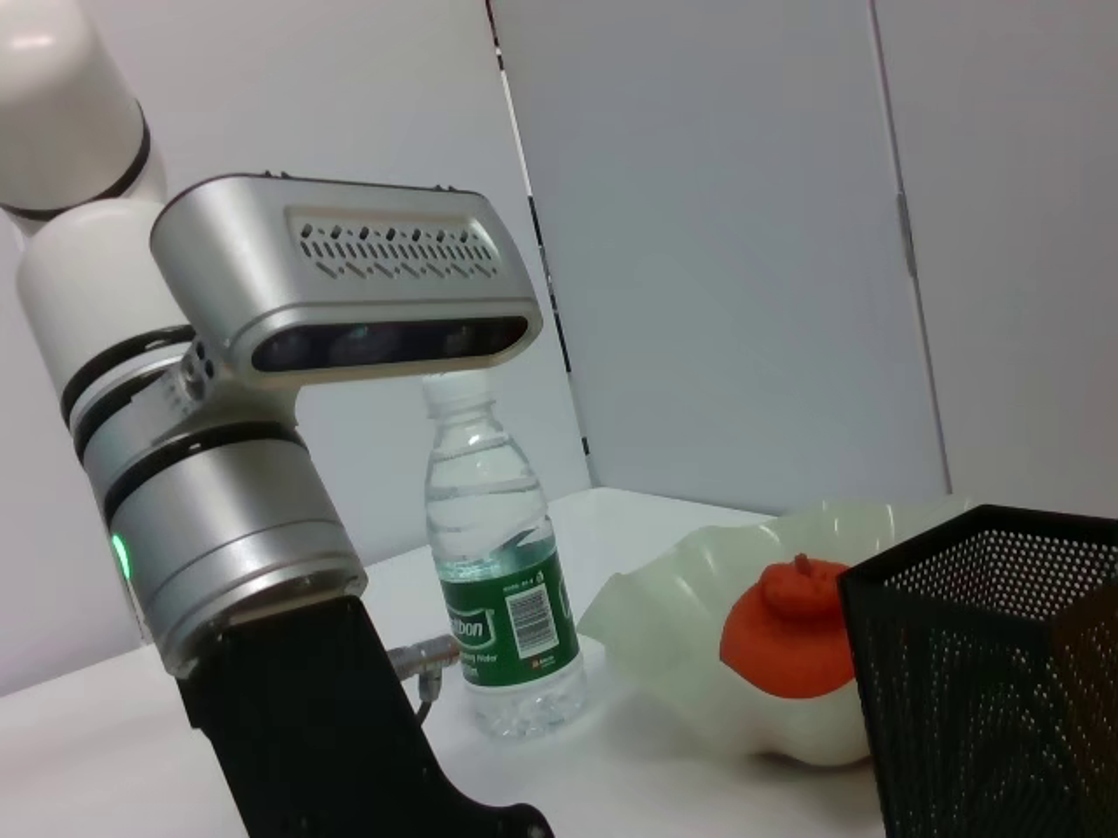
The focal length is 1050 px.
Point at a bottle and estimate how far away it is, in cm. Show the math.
Position in the image: (491, 533)
Opposite edges: (438, 567), (555, 538)
Apparent size = sqrt((555 - 438)^2 + (567 - 538)^2) = 121 px
Physical size ≈ 5.8 cm
Depth = focal length * physical size / apparent size = 1050 * 5.8 / 121 = 50.3 cm
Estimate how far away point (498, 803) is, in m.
0.457
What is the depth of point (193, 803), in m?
0.520
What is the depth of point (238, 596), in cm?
26.7
